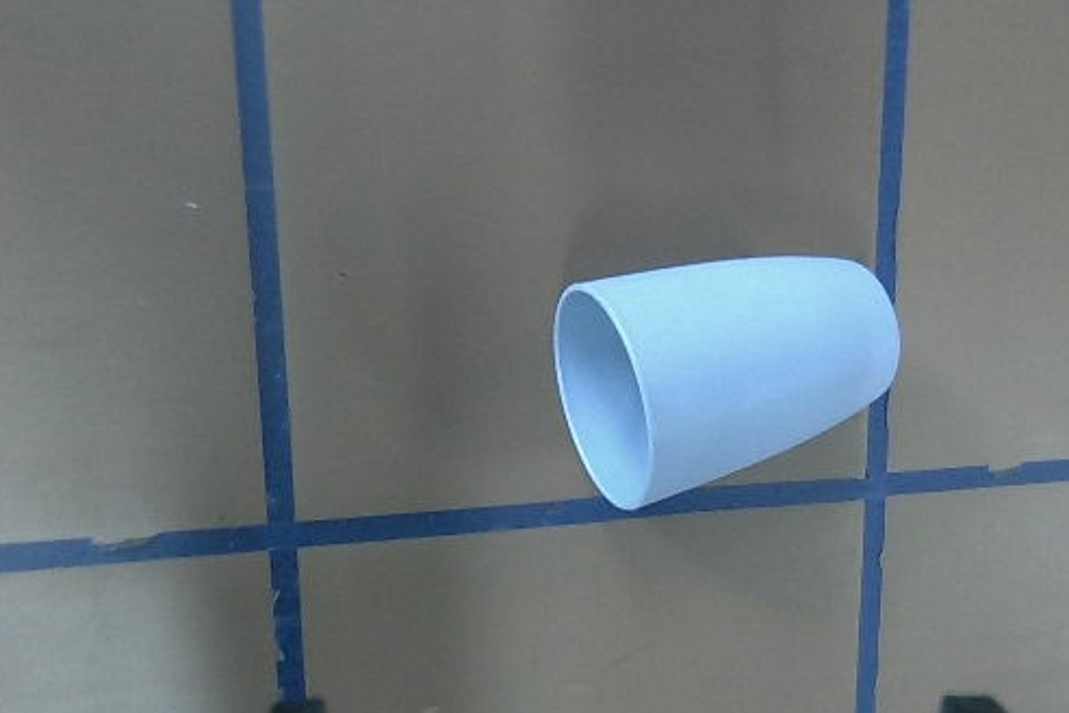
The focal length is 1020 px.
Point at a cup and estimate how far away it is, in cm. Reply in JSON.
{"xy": [697, 371], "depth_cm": 31.8}
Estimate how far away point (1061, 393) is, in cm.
43.8
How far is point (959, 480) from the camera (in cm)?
43.4
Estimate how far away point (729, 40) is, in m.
0.375
